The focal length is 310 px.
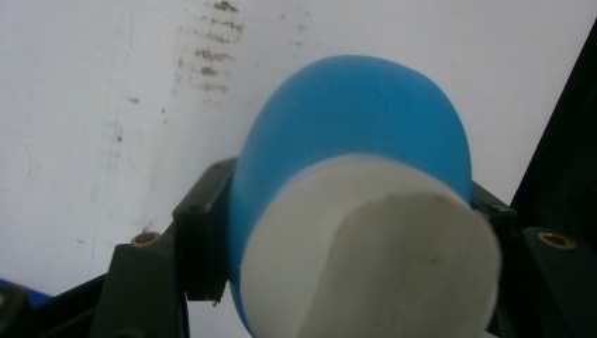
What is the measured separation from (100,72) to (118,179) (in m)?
0.080

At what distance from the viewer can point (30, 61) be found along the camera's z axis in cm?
22.4

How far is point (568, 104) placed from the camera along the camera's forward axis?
0.210 metres

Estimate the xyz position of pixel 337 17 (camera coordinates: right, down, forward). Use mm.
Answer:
(26, -103, 207)

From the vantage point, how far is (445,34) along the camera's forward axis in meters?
0.205

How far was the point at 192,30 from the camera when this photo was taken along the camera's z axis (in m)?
0.214

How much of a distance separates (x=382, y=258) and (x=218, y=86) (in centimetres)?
19.4

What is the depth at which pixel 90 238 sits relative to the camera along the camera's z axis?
0.247m

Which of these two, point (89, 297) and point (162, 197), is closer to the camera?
point (89, 297)

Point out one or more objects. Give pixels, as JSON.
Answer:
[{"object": "blue bottle", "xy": [352, 148]}]

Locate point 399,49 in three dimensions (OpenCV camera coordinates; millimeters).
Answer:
(69, -82, 208)

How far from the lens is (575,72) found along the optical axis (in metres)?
0.206

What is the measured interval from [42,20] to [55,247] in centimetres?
17.5

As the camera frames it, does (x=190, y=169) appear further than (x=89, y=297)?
Yes

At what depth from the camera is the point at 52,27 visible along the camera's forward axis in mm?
219

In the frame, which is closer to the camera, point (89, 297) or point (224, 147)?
point (89, 297)

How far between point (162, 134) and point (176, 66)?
0.050 metres

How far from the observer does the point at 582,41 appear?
7.93 inches
